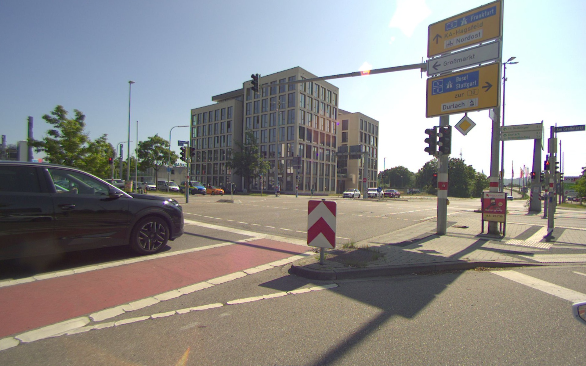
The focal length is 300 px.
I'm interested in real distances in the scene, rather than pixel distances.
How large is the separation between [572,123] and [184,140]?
692 inches

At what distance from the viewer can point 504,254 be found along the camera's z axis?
624 cm

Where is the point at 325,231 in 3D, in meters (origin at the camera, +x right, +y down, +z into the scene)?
(0.50, 0.75, 5.03)

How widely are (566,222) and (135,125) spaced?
41047mm

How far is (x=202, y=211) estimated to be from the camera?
42.9 feet

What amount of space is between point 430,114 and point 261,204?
10899 mm

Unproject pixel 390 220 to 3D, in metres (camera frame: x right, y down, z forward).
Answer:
(3.65, 1.32, 11.49)

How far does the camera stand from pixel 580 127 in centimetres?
1038

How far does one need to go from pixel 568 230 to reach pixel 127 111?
3137 centimetres

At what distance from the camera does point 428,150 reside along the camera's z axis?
931cm

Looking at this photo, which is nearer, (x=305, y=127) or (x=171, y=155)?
(x=171, y=155)

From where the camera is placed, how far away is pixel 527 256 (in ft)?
20.2

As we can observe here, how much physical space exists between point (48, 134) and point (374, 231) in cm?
2553

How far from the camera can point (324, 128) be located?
7347cm

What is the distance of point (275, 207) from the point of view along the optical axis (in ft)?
53.2

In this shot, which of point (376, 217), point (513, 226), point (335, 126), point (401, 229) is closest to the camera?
point (401, 229)

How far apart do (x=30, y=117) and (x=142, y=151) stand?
19226 mm

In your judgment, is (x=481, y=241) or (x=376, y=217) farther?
(x=376, y=217)

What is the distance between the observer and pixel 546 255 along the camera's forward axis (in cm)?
622

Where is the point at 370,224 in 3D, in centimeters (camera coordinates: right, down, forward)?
(264, 132, 1061)

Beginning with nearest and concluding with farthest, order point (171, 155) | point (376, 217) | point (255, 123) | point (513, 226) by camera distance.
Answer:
1. point (513, 226)
2. point (376, 217)
3. point (171, 155)
4. point (255, 123)

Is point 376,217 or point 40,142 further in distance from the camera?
point 40,142

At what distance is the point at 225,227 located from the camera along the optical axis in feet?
30.6
